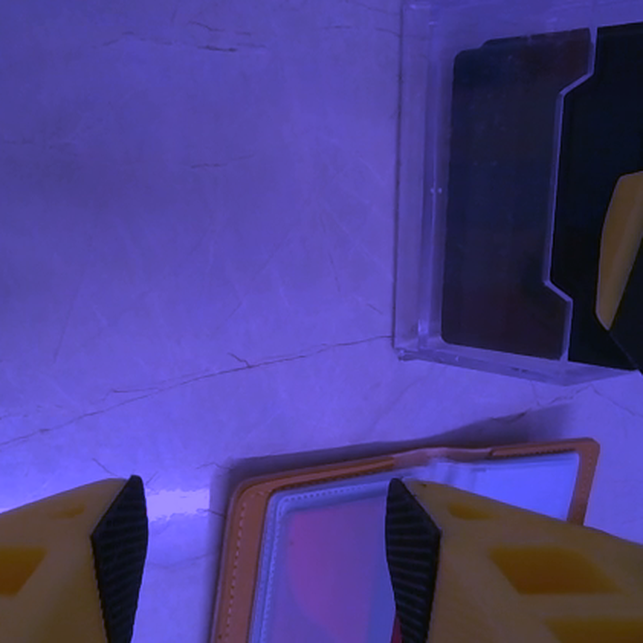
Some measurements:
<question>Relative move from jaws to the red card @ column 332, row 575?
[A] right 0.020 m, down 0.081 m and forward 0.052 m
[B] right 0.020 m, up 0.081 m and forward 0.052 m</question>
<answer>[A] right 0.020 m, down 0.081 m and forward 0.052 m</answer>
